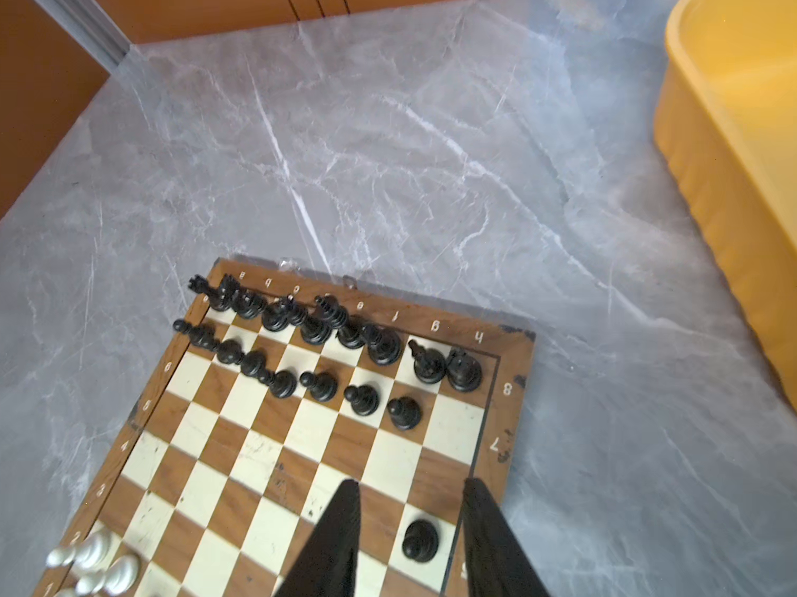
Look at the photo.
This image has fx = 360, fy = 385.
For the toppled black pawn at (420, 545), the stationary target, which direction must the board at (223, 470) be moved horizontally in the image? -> right
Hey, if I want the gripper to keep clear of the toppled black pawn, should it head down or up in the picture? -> up
